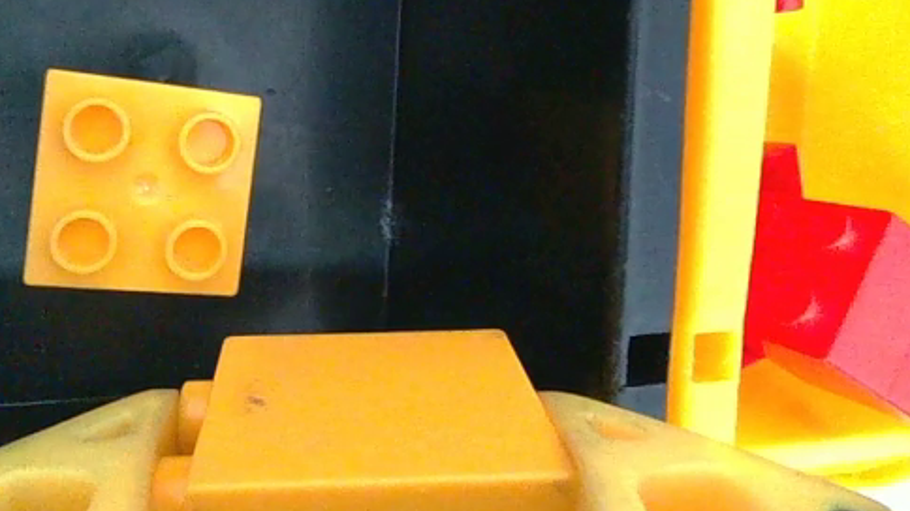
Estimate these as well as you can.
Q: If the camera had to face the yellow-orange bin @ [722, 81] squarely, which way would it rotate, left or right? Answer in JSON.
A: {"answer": "right"}
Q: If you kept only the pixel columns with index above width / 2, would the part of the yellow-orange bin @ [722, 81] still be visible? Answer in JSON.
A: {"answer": "yes"}
